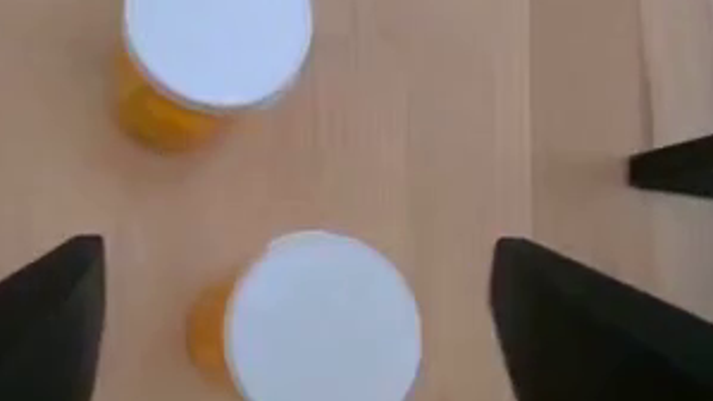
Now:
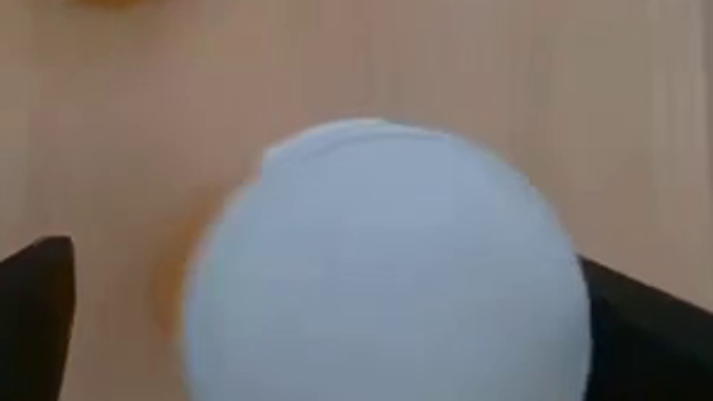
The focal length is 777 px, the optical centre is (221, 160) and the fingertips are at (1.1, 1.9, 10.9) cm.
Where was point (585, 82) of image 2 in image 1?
[454, 224]
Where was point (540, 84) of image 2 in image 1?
[426, 223]
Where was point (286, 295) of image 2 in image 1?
[282, 313]
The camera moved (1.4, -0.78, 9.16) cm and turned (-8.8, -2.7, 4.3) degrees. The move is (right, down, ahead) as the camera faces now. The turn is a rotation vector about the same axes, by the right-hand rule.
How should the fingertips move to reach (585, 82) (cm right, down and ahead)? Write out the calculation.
Same point in image 1: (454, 224)
Lens distortion: small
Without the rotation = (454, 224) rotated by (8.8, 2.7, -4.3) degrees = (494, 85)
Parallax in x = 494 - 585 = -91 px
Pixels from centre = 494 - 221 = 273 px
Depth = (focal length * move right - pixels from centre * move ahead) / parallax = (777 * 1.4 - 273 * 9.16) / (-91) = (1087.8 - 2500.68) / (-91) = -1412.88 / (-91) = 15.5 cm
Right of the camera = (x - centre x) * depth / focal length = (585 - 221) * 15.5 / 777 = 7.3 cm
Down from the camera = (y - centre y) * depth / focal length = (82 - 160) * 15.5 / 777 = -1.6 cm
From the fingertips = (right, down, depth) - fingertips = (7.3, -1.6, 15.5) - (1.1, 1.9, 10.9) = (6.2, -3.5, 4.6) cm
Is that point where the fingertips would close? no
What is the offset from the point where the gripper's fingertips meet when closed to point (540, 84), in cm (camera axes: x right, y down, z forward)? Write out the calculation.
Same point in image 1: (426, 223)
Lens distortion: small
Without the rotation = (426, 223) rotated by (8.8, 2.7, -4.3) degrees = (466, 86)
Parallax in x = 466 - 540 = -74 px
Pixels from centre = 466 - 221 = 245 px
Depth = (focal length * move right - pixels from centre * move ahead) / parallax = (777 * 1.4 - 245 * 9.16) / (-74) = (1087.8 - 2244.2) / (-74) = -1156.4 / (-74) = 15.6 cm
Right of the camera = (x - centre x) * depth / focal length = (540 - 221) * 15.6 / 777 = 6.4 cm
Down from the camera = (y - centre y) * depth / focal length = (84 - 160) * 15.6 / 777 = -1.5 cm
From the fingertips = (right, down, depth) - fingertips = (6.4, -1.5, 15.6) - (1.1, 1.9, 10.9) = (5.3, -3.4, 4.7) cm
Is that point where the fingertips would close? no
